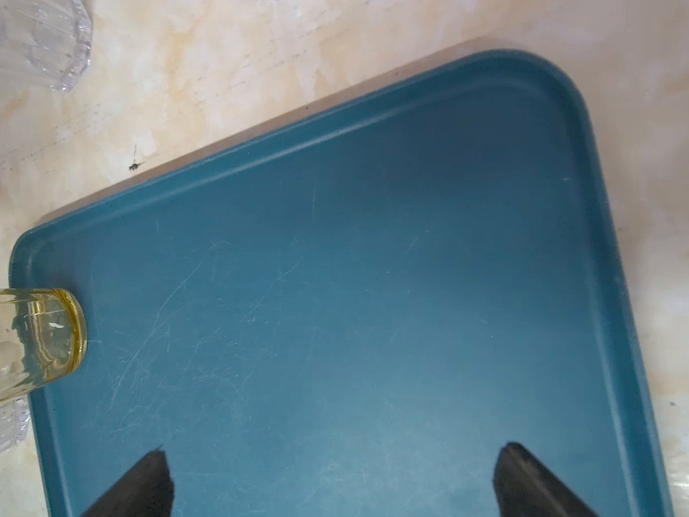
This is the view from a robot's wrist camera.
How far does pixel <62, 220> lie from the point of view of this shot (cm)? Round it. 26cm.
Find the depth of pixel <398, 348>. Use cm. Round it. 18cm.
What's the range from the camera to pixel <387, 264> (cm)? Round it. 18cm.
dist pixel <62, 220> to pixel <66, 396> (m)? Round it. 0.13m.
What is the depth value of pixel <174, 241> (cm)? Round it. 23cm.
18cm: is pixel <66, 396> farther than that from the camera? Yes.
